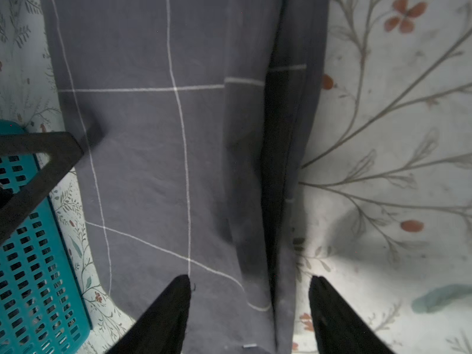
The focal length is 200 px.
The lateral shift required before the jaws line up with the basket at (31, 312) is 24 cm to the left.
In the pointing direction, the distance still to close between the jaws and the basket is 7 cm.
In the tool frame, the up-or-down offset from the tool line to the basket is 14 cm down.
